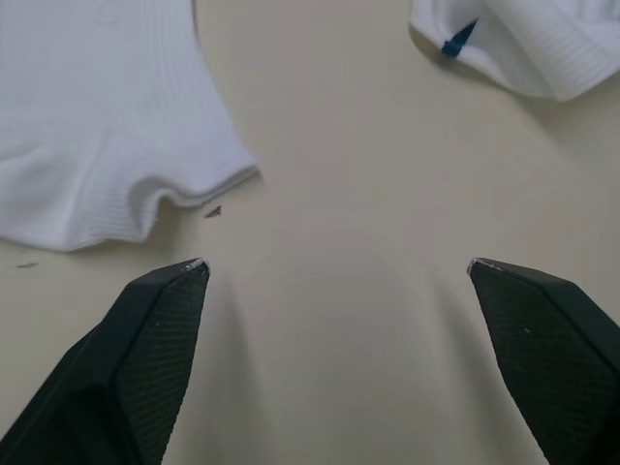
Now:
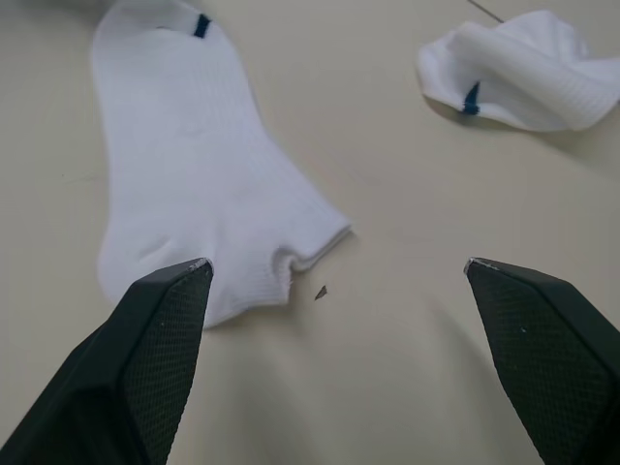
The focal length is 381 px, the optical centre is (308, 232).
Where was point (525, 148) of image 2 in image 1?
[498, 108]
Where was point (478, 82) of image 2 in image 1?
[474, 21]
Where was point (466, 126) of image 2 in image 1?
[443, 69]
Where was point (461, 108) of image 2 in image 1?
[441, 46]
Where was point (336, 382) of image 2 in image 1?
hidden
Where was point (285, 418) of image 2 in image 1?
hidden
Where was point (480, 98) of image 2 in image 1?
[469, 40]
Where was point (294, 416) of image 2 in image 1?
hidden
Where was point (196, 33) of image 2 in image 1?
out of view
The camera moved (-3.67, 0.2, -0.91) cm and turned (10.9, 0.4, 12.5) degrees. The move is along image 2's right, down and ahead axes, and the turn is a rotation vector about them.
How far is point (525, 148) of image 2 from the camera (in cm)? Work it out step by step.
Match in image 1: (498, 108)
Lens distortion: small
Corrected for the turn = (498, 108) rotated by (-10.9, -0.4, -12.5) degrees = (463, 149)
Disparity in x = 463 - 525 = -62 px
Pixels from centre = 463 - 308 = 155 px
Depth = (focal length · move right - pixels from centre · move ahead) / disparity = (381 · (-3.67) - 155 · (-0.91)) / (-62) = (-1398.27 - (-141.05)) / (-62) = -1257.22 / (-62) = 20.3 cm
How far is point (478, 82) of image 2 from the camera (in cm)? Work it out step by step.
Match in image 1: (474, 21)
Lens distortion: small
Corrected for the turn = (474, 21) rotated by (-10.9, -0.4, -12.5) degrees = (419, 81)
Disparity in x = 419 - 478 = -59 px
Pixels from centre = 419 - 308 = 111 px
Depth = (focal length · move right - pixels from centre · move ahead) / disparity = (381 · (-3.67) - 111 · (-0.91)) / (-59) = (-1398.27 - (-101.01)) / (-59) = -1297.26 / (-59) = 22.0 cm
